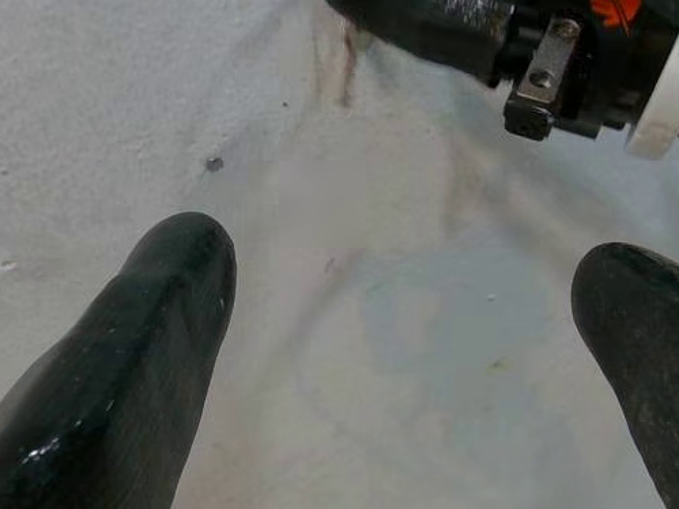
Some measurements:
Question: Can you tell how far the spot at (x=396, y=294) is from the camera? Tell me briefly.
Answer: 13.0 inches or so.

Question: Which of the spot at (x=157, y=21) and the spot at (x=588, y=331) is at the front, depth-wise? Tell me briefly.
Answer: Going with the spot at (x=588, y=331).

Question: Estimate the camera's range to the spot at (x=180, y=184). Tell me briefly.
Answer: Close to 10.5 inches.

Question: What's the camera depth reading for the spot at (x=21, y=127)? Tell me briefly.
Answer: It's about 9.4 inches away.

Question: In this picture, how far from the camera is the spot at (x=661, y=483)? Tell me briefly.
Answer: I'd estimate 3.0 inches.

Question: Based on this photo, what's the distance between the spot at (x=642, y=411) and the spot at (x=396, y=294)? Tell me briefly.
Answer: About 9.8 inches.

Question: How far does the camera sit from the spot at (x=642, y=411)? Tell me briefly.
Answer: That's 3.2 inches.

